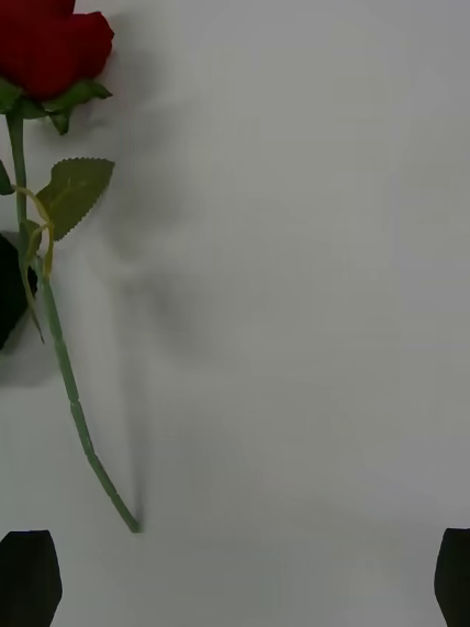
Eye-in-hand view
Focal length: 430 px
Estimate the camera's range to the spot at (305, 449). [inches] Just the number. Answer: 8.6
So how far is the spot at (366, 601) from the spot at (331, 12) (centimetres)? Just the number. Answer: 28.2
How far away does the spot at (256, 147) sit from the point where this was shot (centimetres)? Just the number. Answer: 21.4
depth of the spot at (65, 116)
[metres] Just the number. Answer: 0.249
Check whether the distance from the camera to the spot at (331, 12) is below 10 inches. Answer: yes
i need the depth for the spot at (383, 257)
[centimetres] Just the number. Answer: 19.5
